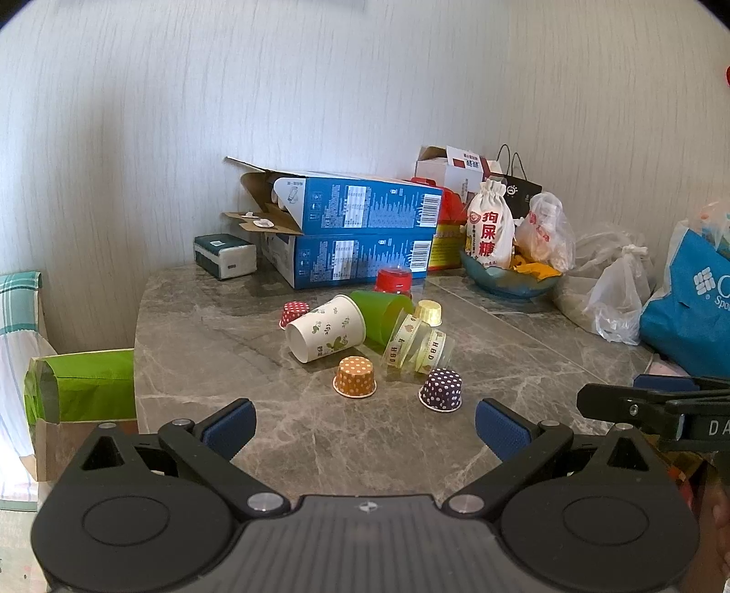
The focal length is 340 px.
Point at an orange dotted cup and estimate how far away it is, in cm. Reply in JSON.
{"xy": [355, 377], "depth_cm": 36.5}
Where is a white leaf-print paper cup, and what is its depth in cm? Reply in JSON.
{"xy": [326, 328], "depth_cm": 40.6}
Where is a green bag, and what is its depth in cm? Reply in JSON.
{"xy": [82, 386], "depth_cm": 33.1}
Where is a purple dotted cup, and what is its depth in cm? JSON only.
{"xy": [441, 391], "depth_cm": 35.8}
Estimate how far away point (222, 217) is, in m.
0.73
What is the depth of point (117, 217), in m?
0.58
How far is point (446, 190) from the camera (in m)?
0.77
